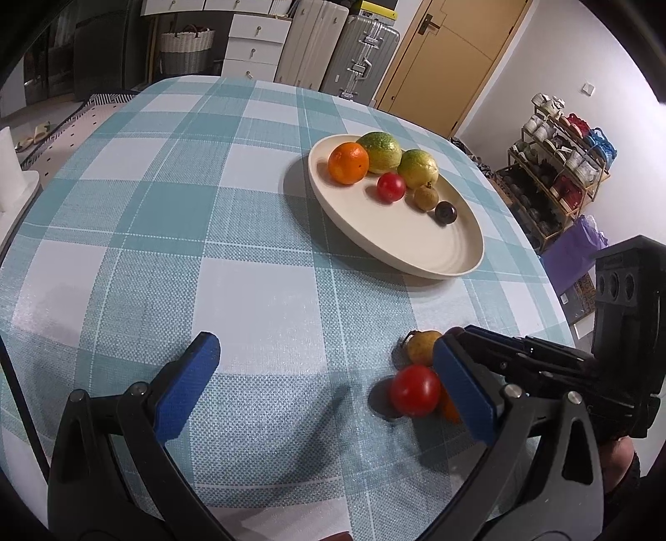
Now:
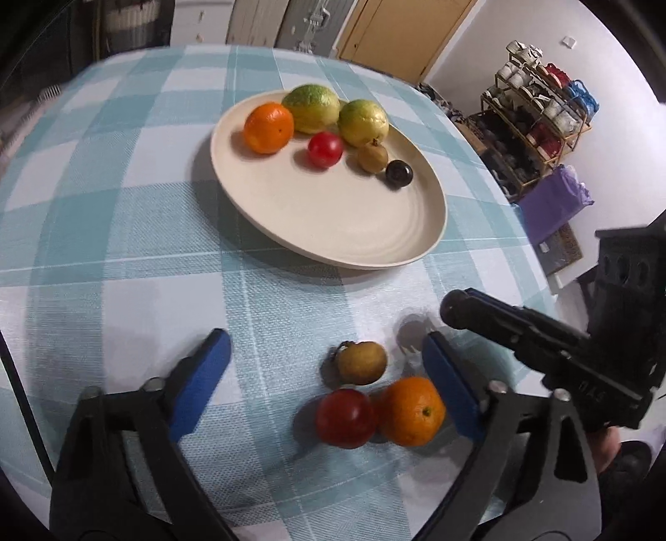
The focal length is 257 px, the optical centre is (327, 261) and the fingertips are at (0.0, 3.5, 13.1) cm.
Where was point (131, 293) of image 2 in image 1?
[230, 271]
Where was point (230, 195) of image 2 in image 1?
[330, 207]
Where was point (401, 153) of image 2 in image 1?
[447, 196]
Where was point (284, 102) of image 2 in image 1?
[358, 144]
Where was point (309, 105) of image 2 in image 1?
[379, 149]
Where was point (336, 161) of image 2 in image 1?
[400, 197]
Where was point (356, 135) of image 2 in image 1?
[412, 179]
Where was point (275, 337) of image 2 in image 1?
[357, 323]
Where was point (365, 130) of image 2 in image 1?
[421, 175]
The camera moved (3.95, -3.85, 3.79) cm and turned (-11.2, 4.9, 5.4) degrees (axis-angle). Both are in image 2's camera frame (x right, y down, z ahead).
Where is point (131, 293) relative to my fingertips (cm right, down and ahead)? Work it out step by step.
Same point in image 1: (230, 271)
Lens distortion: too large to triangulate
Depth ~ 12.4 cm
Right of the camera ~ -12.1 cm
Down from the camera ~ 2.0 cm
From the fingertips = (right, down, depth) - fingertips = (-12.1, 2.0, 12.4) - (0.0, 3.5, 13.1) = (-12.1, -1.5, -0.7) cm
Would closing now pinch that exact spot? no
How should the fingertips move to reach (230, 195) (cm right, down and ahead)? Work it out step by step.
Same point in image 1: (330, 207)
Lens distortion: too large to triangulate
Depth ~ 14.5 cm
Right of the camera ~ -5.9 cm
Down from the camera ~ -4.0 cm
From the fingertips = (right, down, depth) - fingertips = (-5.9, -4.0, 14.5) - (0.0, 3.5, 13.1) = (-5.9, -7.5, 1.4) cm
Would closing now pinch that exact spot? no
